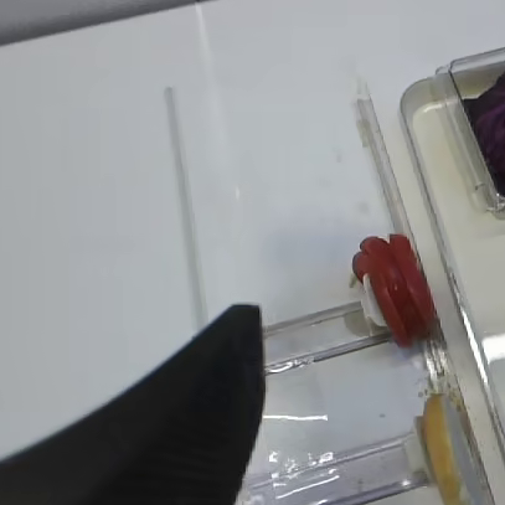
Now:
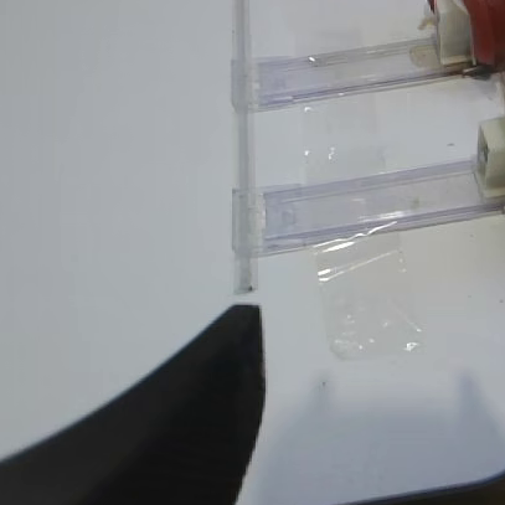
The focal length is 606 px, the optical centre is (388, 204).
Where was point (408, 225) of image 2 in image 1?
[354, 502]
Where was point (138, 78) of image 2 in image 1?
[114, 361]
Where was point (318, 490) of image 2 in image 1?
out of view
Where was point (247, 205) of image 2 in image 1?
hidden
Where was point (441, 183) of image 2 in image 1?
[377, 457]
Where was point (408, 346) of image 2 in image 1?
out of view
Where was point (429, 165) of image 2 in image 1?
[367, 440]
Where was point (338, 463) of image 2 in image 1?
out of view
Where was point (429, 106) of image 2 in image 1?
[363, 376]
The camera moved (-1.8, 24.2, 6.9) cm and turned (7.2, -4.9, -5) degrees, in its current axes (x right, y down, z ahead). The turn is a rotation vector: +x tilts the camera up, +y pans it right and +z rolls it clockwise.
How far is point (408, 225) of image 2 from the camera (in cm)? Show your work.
In image 1: (354, 502)
Lens distortion: small
Without the rotation = (354, 502) rotated by (-7.2, 4.9, 5) degrees = (374, 600)
Disparity in y = 600 - 225 = 375 px
Pixels from centre = 600 - 204 = 396 px
Depth = (focal length * move down - pixels from centre * move ahead) / disparity = (606 * 24.2 - 396 * 6.9) / 375 = (14665.2 - 2732.4) / 375 = 11932.8 / 375 = 31.8 cm
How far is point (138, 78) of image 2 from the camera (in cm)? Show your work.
In image 1: (114, 361)
Lens distortion: small
Without the rotation = (114, 361) rotated by (-7.2, 4.9, 5) degrees = (149, 415)
Disparity in y = 415 - 78 = 337 px
Pixels from centre = 415 - 204 = 211 px
Depth = (focal length * move down - pixels from centre * move ahead) / disparity = (606 * 24.2 - 211 * 6.9) / 337 = (14665.2 - 1455.9) / 337 = 13209.3 / 337 = 39.2 cm
